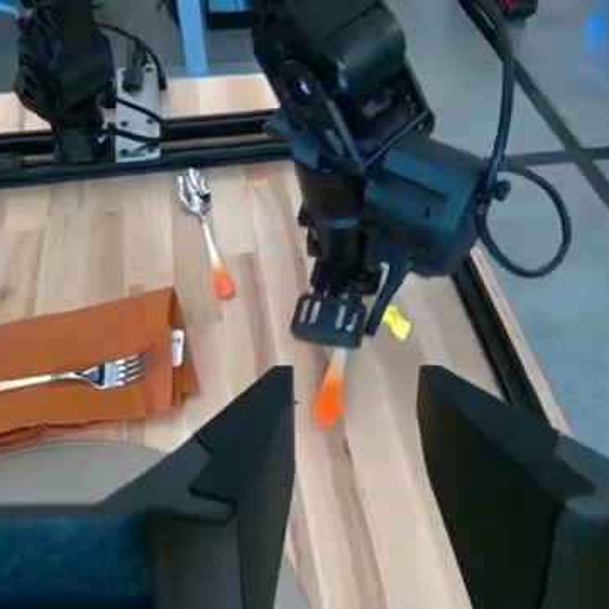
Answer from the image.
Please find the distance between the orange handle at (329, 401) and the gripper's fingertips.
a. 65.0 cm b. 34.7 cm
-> b. 34.7 cm
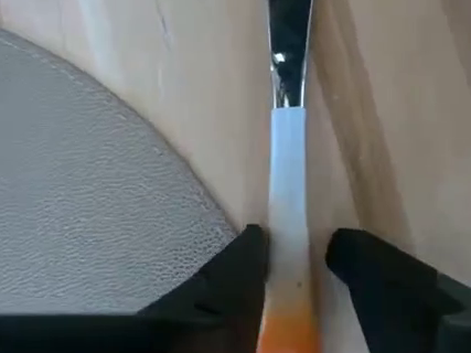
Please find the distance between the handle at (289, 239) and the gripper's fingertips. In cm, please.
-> 1.8 cm.
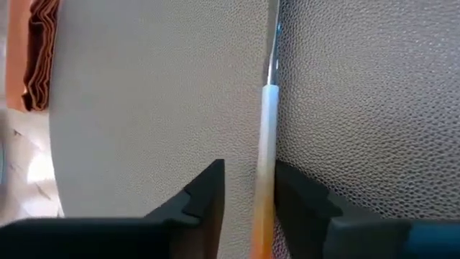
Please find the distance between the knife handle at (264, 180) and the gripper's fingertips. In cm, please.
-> 1.2 cm.
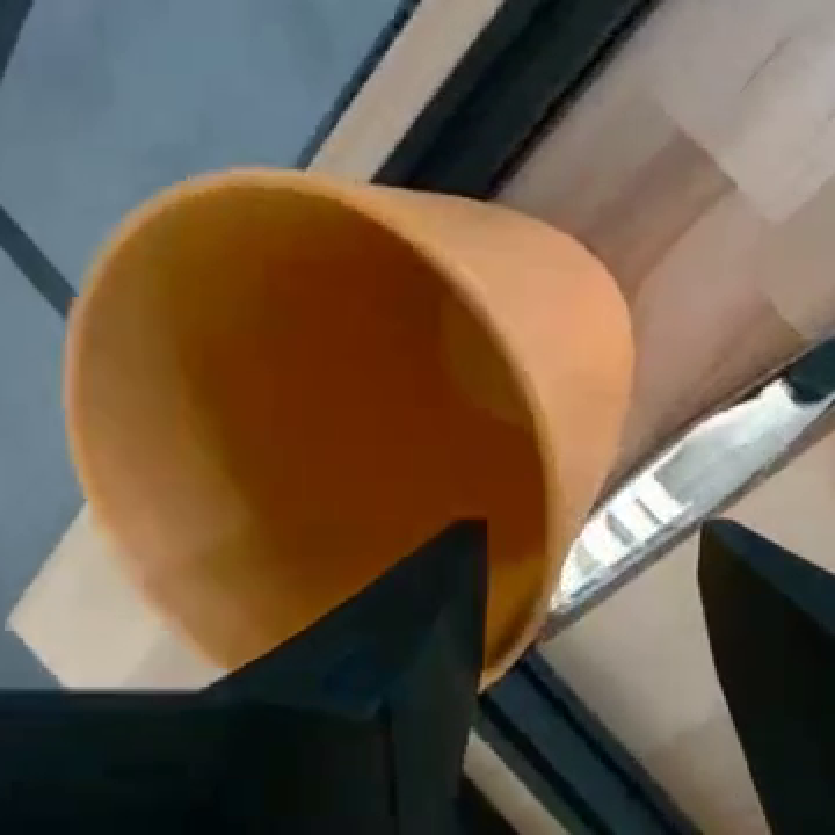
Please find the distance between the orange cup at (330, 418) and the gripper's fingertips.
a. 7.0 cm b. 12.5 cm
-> a. 7.0 cm
